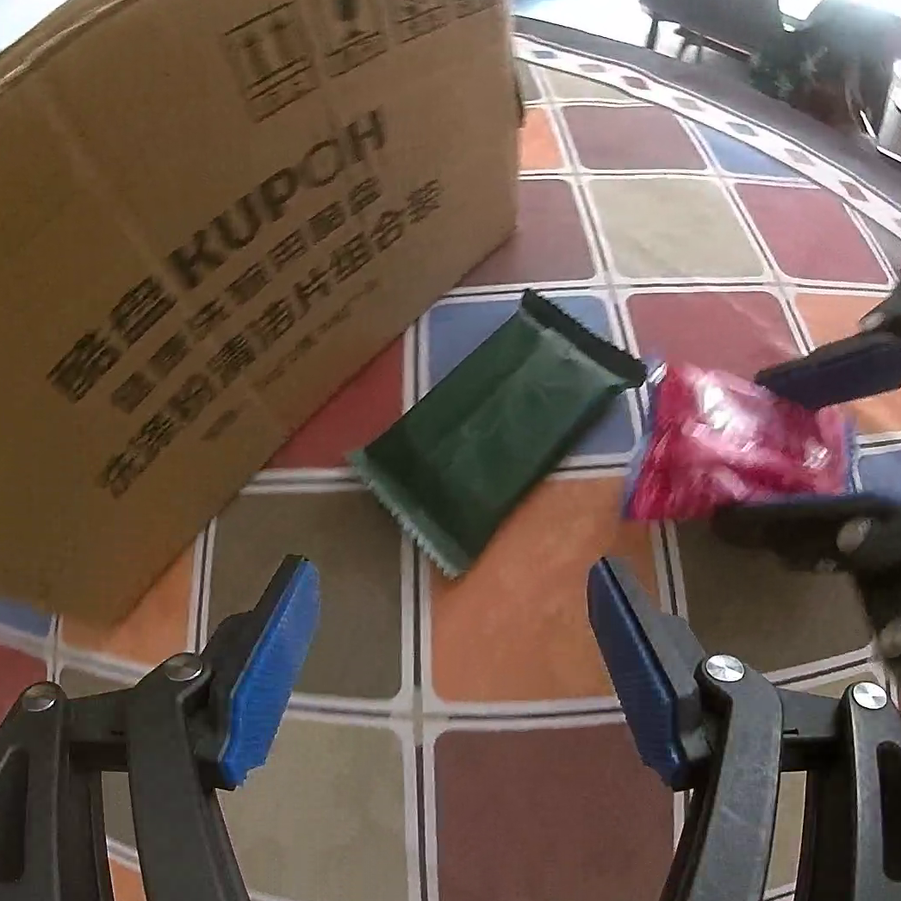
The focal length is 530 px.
To get the brown cardboard box at (136, 250) onto the pink-red snack packet at (724, 440), is the required image direction down or up? -> down
For the brown cardboard box at (136, 250) to reach the dark green snack packet at (456, 463), which vertical direction in the image does it need to move? -> down
Which horizontal direction in the frame leads the brown cardboard box at (136, 250) to the pink-red snack packet at (724, 440)? -> right
Judging by the photo, is the pink-red snack packet at (724, 440) more to the left or more to the right than the dark green snack packet at (456, 463)? -> right
Tell me whether the brown cardboard box at (136, 250) has to head closer to the camera or farther from the camera to reach the dark green snack packet at (456, 463). -> farther
